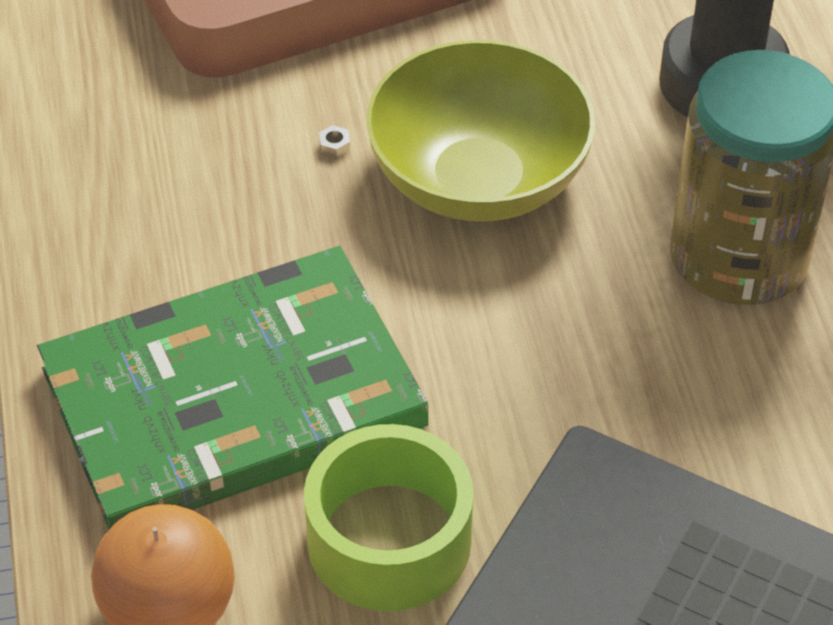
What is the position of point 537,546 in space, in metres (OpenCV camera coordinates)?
(0.068, 0.132, 1.150)

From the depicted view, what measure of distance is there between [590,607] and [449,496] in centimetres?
10.3

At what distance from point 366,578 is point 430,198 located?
27.1cm

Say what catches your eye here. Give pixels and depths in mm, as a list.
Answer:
- jar (753, 177): 1185 mm
- bowl (480, 128): 1371 mm

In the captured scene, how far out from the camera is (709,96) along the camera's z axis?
3.917ft

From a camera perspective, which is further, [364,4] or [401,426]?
[364,4]

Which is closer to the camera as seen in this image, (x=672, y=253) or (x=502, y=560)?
(x=502, y=560)

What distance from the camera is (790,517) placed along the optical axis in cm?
116.3

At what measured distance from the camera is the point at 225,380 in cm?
121.3

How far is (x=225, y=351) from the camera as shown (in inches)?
48.28

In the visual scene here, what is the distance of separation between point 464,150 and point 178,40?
0.214 m

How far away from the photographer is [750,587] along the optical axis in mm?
1132

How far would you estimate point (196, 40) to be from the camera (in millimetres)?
1386

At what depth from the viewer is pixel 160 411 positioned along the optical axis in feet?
3.931

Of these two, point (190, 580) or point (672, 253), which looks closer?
point (190, 580)

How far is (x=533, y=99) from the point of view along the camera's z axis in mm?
1364

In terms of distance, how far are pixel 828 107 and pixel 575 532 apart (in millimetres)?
287

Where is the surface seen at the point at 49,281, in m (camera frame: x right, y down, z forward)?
(-0.232, -0.019, 1.291)
